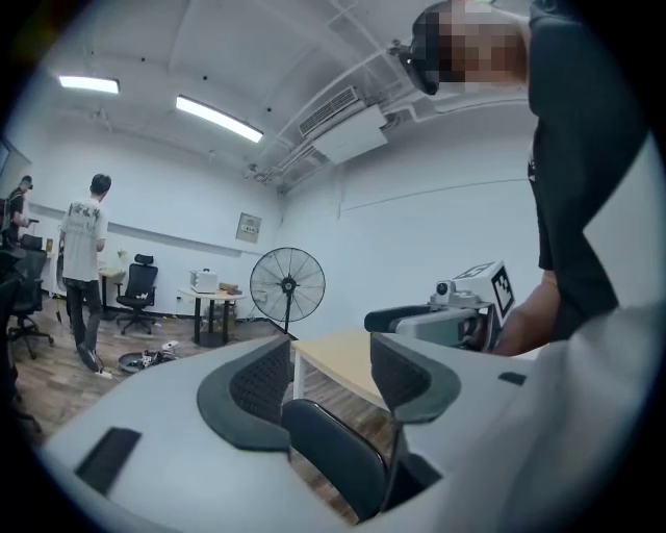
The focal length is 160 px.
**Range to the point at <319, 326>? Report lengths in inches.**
89.1 inches

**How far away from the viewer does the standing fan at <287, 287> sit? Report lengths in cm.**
157.6 centimetres

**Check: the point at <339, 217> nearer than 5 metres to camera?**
Yes

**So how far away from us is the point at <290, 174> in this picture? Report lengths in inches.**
126.1 inches

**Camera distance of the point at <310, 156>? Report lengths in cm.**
259.8 centimetres

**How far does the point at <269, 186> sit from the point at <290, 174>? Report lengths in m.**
0.660 metres

